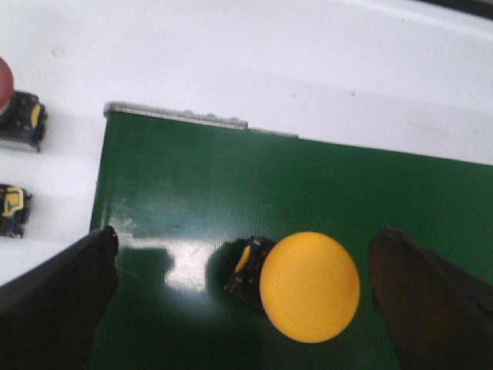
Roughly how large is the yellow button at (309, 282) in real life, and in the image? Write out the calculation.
Real span ≈ 3.8 cm
Edges: (309, 232), (309, 342)
Apparent span = 342 − 232 = 110 px
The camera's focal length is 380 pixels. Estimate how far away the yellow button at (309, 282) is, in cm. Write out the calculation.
Distance from the camera = focal length × real span ÷ apparent span = 380 × 3.8 ÷ 110 = 13.1 cm
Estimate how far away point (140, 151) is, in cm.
20.6
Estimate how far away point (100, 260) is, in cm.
9.7
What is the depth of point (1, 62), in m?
0.193
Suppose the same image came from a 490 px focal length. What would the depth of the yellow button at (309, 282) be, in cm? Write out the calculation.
Distance from the camera = focal length × real span ÷ apparent span = 490 × 3.8 ÷ 110 = 16.9 cm
